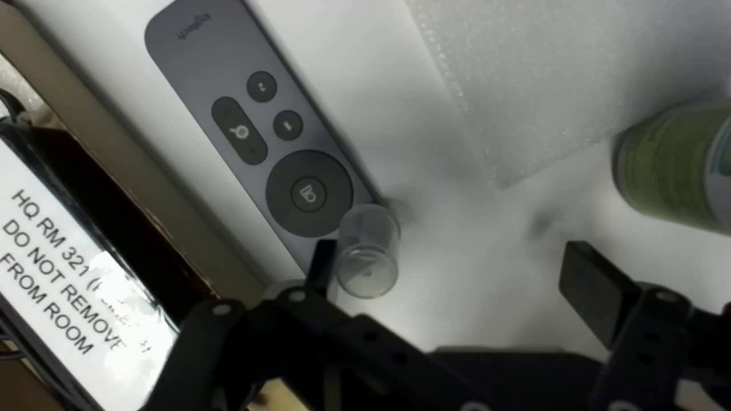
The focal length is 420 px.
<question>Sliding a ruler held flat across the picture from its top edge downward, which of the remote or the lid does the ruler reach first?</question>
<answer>the remote</answer>
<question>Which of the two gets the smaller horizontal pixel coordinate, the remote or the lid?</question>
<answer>the remote</answer>
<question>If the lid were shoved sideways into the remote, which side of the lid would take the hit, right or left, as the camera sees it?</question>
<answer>left</answer>
